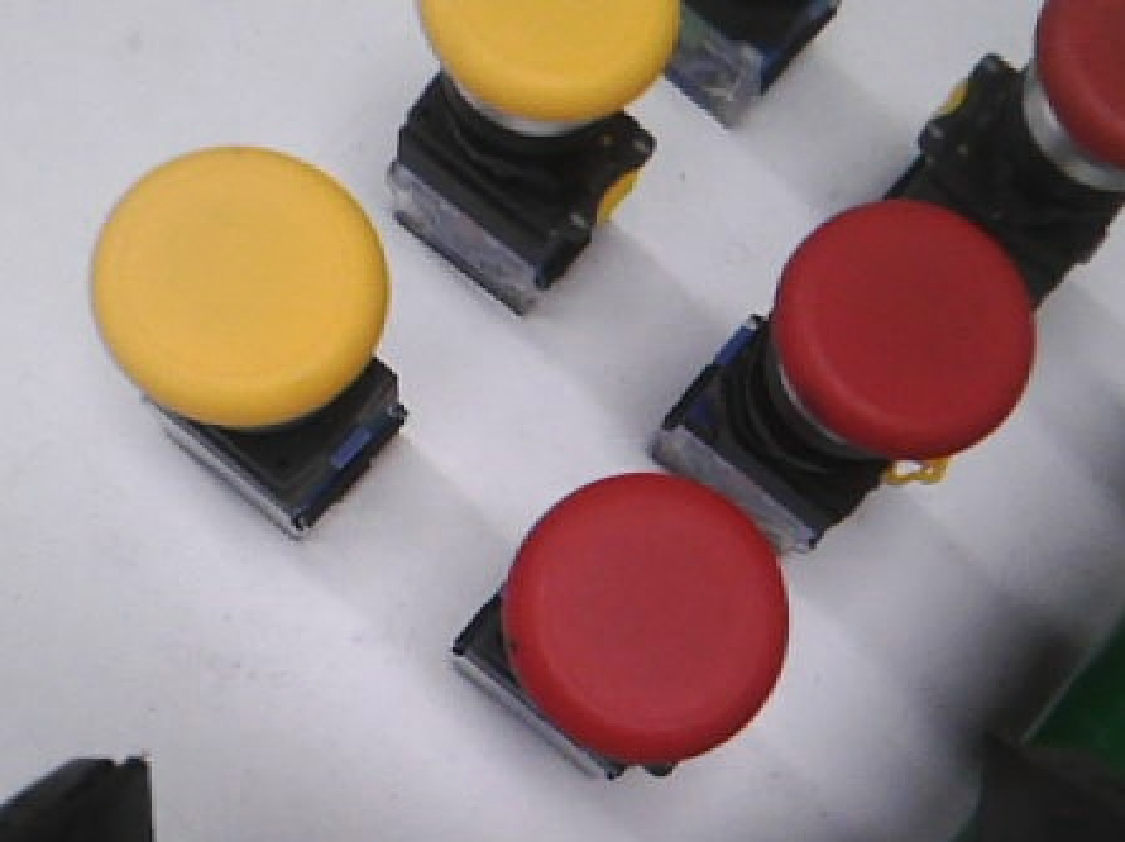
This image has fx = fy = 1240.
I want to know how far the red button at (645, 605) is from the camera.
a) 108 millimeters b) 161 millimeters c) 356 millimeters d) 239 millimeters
b)

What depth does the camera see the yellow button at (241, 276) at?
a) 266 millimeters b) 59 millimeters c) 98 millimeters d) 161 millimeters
d)

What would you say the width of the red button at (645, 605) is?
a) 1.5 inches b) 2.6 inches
a)

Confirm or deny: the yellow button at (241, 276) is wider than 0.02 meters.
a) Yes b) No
a)

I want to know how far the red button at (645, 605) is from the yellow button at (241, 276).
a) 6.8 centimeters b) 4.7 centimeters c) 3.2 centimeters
a)

